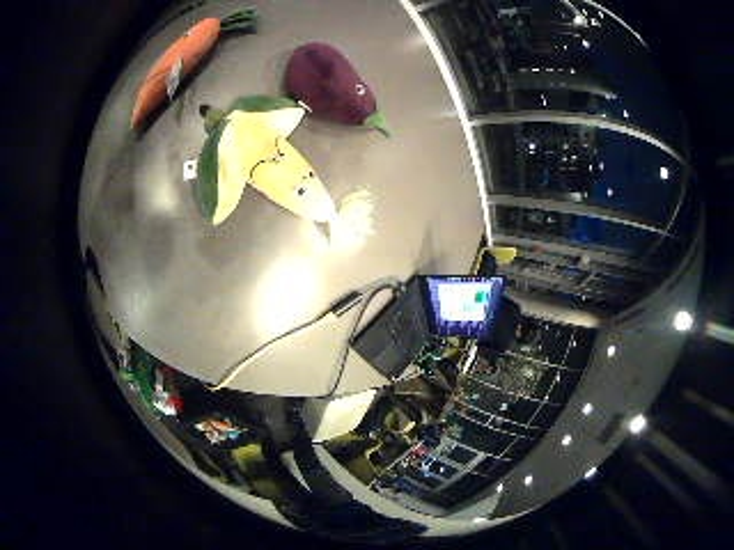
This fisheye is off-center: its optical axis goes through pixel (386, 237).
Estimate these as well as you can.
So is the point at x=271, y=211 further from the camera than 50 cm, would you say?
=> no
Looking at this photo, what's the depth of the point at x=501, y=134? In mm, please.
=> 2657 mm
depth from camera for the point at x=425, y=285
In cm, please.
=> 46.7 cm
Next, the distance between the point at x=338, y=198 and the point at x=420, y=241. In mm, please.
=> 275 mm
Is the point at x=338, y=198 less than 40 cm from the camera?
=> yes
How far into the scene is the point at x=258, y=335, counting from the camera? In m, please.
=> 0.189 m
